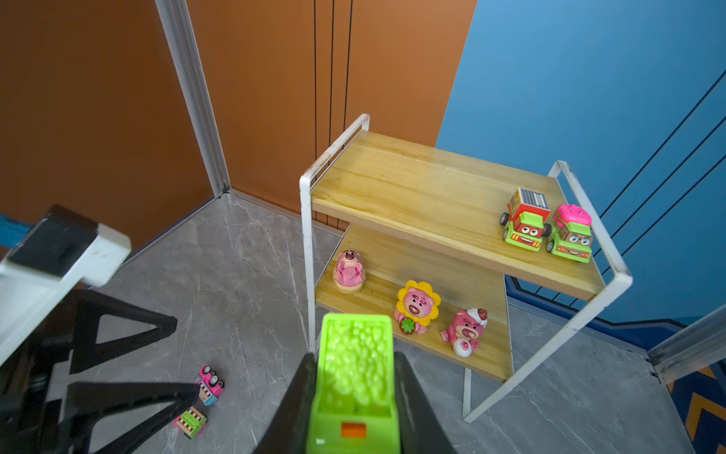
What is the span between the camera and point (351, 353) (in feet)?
0.28

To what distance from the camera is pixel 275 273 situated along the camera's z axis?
606 mm

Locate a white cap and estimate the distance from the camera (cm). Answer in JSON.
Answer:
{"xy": [476, 314], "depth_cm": 33.2}

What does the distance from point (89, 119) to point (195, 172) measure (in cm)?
26.3

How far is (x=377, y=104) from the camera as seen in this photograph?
0.52 metres

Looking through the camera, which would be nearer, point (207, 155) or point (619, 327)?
point (619, 327)

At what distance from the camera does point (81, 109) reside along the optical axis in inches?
18.12

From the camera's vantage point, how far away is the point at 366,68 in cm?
48.6

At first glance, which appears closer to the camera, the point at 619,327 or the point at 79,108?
the point at 79,108

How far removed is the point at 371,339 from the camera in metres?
0.09

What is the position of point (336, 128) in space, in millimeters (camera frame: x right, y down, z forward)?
(-61, -212, 583)

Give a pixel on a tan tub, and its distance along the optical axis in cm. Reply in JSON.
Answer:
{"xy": [348, 273], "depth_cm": 38.8}

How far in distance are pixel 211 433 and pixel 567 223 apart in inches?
21.03

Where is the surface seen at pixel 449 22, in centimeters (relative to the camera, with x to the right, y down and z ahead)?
(13.7, -30.4, 40.4)

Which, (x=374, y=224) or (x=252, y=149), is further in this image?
(x=252, y=149)

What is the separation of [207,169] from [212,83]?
0.781 feet

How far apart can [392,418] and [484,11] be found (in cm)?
49.9

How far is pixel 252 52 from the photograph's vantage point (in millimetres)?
549

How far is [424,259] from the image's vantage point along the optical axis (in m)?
0.47

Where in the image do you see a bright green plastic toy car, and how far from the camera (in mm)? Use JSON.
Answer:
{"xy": [356, 398], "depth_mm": 78}
